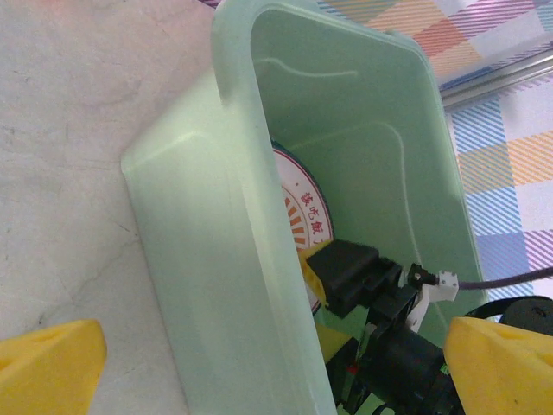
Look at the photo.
In the wrist camera view, aligning the jaws with the plastic bin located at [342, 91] takes a move of 6.8 cm right and 3.1 cm up.
The axial distance from the jaws to the plastic bin is 27.1 cm.
